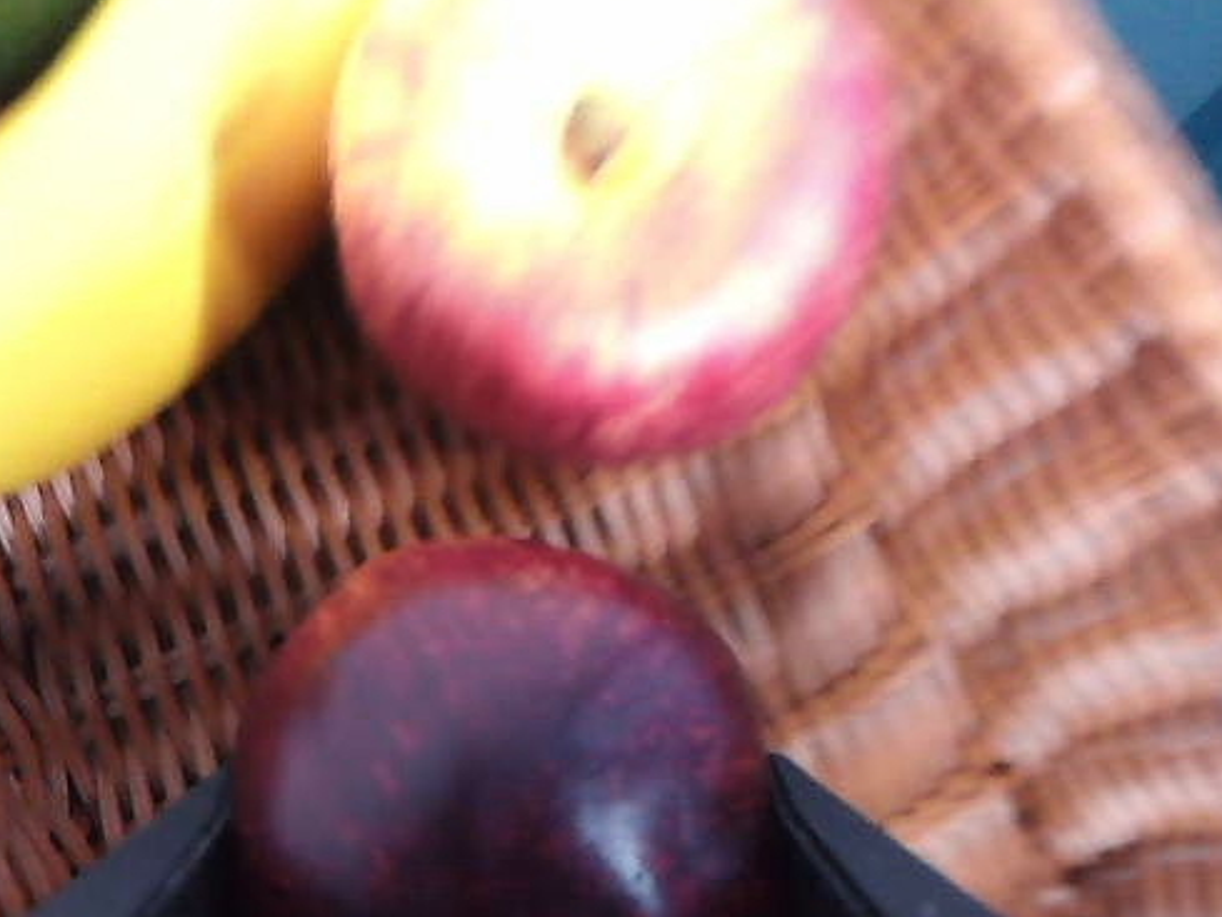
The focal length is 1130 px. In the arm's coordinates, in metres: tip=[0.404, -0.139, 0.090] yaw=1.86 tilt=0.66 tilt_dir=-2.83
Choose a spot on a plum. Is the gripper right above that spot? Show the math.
Plum: at (503, 833)
Where the gripper would land: (518, 793)
Offset right in the picture ≈ 0.000 m
Offset up in the picture ≈ -0.005 m
Picture right, in the arm's axes = (cos(yaw), sin(yaw)) = (cos(1.86), sin(1.86)) = (-0.285, 0.958)
Picture up, in the arm's axes = (-sin(yaw), cos(yaw)) = (-0.958, -0.285)
Move = offset right × picture right + offset up × picture up = 0.000 × (-0.285, 0.958) + (-0.005) × (-0.958, -0.285) = (0.005, 0.001) m
Target = tip + move = (0.404, -0.139) + (0.005, 0.001) = (0.409, -0.138) m
Distance to move = √(0.005² + 0.001²) = 0.005 m
Lined up (within 0.02 m)? 0.005 < 0.02, so yes
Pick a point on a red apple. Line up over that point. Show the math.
Red apple: at (603, 171)
Where the gripper would land: (518, 793)
Offset right in the picture ≈ 0.010 m
Offset up in the picture ≈ 0.067 m
Picture right, in the arm's axes = (cos(yaw), sin(yaw)) = (cos(1.86), sin(1.86)) = (-0.285, 0.958)
Picture up, in the arm's axes = (-sin(yaw), cos(yaw)) = (-0.958, -0.285)
Move = offset right × picture right + offset up × picture up = 0.010 × (-0.285, 0.958) + 0.067 × (-0.958, -0.285) = (-0.067, -0.010) m
Target = tip + move = (0.404, -0.139) + (-0.067, -0.010) = (0.337, -0.149) m
Distance to move = √((-0.067)² + (-0.010)²) = 0.068 m
Lined up to begin with (within 0.02 m)? 0.068 ≥ 0.02, so no
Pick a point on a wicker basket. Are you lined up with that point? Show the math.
Wicker basket: at (990, 545)
Where the gripper would land: (518, 793)
Offset right in the picture ≈ 0.067 m
Offset up in the picture ≈ 0.036 m
Picture right, in the arm's axes = (cos(yaw), sin(yaw)) = (cos(1.86), sin(1.86)) = (-0.285, 0.958)
Picture up, in the arm's axes = (-sin(yaw), cos(yaw)) = (-0.958, -0.285)
Move = offset right × picture right + offset up × picture up = 0.067 × (-0.285, 0.958) + 0.036 × (-0.958, -0.285) = (-0.054, 0.054) m
Target = tip + move = (0.404, -0.139) + (-0.054, 0.054) = (0.350, -0.085) m
Distance to move = √((-0.054)² + 0.054²) = 0.076 m
Lined up (within 0.02 m)? 0.076 ≥ 0.02, so no
